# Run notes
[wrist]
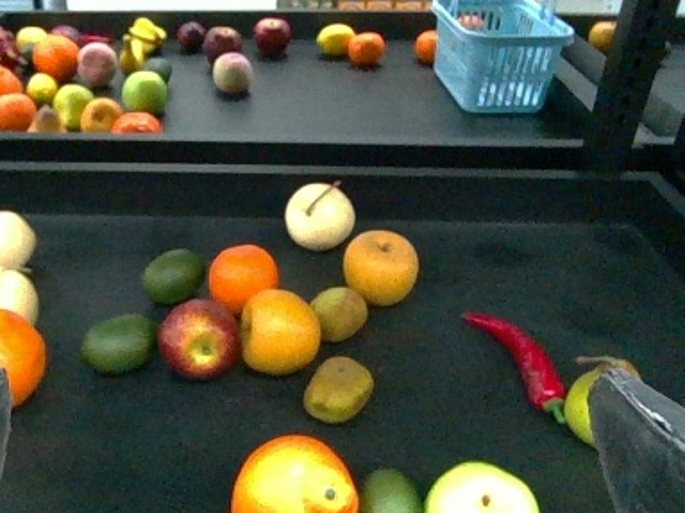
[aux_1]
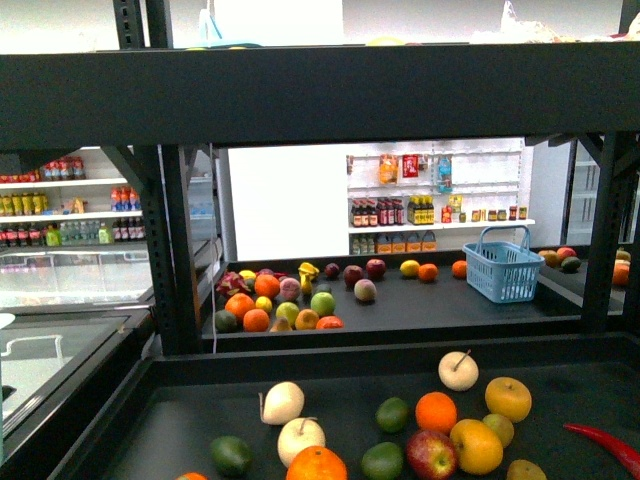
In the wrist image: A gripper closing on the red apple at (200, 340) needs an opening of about 7.9 cm.
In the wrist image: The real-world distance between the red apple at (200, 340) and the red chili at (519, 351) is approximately 32.8 cm.
